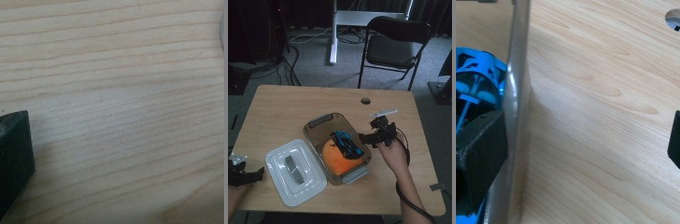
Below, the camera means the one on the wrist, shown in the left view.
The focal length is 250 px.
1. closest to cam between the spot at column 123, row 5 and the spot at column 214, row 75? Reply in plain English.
The spot at column 214, row 75 is nearer.
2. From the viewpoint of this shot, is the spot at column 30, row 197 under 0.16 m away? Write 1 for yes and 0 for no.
1
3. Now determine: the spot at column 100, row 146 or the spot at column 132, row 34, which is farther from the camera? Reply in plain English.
The spot at column 132, row 34 sits farther back.
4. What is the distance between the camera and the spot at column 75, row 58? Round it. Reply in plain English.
Maybe 0.12 m.
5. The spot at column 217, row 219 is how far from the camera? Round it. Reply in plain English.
Roughly 0.09 m.
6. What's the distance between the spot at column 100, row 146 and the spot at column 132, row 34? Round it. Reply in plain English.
I get 0.06 m.
